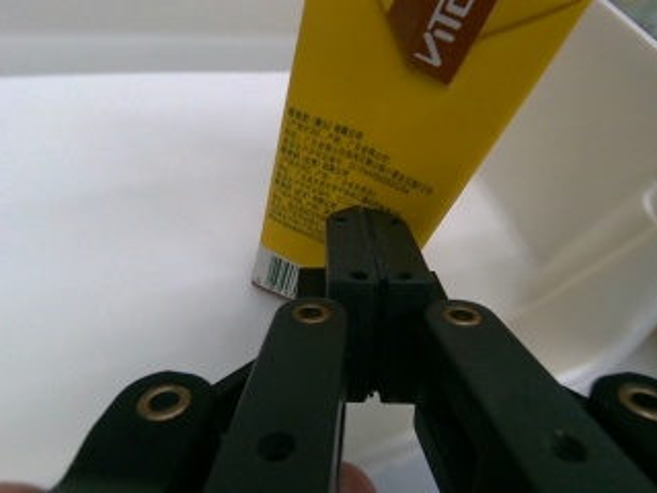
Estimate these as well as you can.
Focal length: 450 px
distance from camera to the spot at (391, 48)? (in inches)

3.0 in

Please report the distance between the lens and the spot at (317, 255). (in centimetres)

11.3 cm

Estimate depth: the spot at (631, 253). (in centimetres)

11.8 cm

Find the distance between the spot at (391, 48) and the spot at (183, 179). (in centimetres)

11.1 cm

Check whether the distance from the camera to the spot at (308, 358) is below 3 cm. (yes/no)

no

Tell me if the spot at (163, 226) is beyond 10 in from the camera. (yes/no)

no

